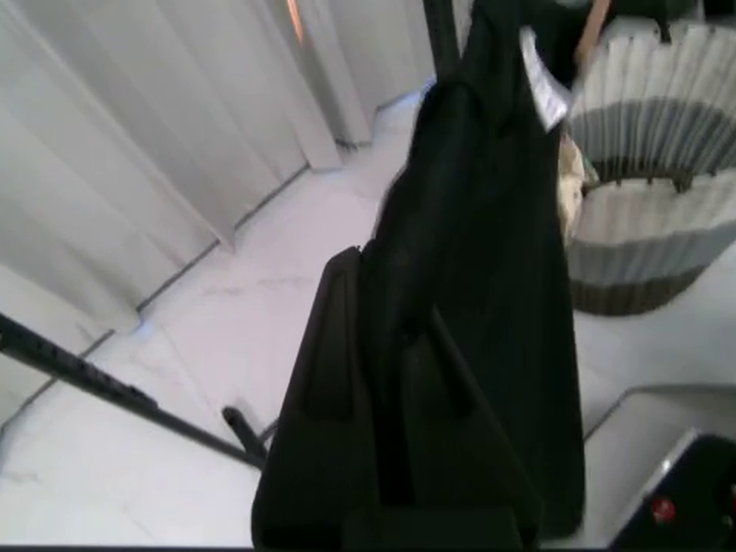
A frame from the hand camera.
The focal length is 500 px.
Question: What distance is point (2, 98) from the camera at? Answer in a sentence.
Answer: In this image, the depth of point (2, 98) is roughly 93.7 centimeters.

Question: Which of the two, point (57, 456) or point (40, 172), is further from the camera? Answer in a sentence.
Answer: Of point (57, 456) and point (40, 172), the one with the larger depth is point (57, 456).

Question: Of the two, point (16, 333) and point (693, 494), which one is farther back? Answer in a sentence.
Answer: Between point (16, 333) and point (693, 494), the one lying at greater depth is point (693, 494).

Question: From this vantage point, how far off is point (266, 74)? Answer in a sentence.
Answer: Relative to the camera, point (266, 74) sits at a depth of 132.7 centimeters.

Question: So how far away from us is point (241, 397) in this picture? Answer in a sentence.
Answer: From the viewpoint of this photo, point (241, 397) is 124.3 centimeters away.

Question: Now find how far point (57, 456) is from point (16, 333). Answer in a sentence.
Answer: The estimated distance from point (57, 456) to point (16, 333) is 98.7 centimeters.

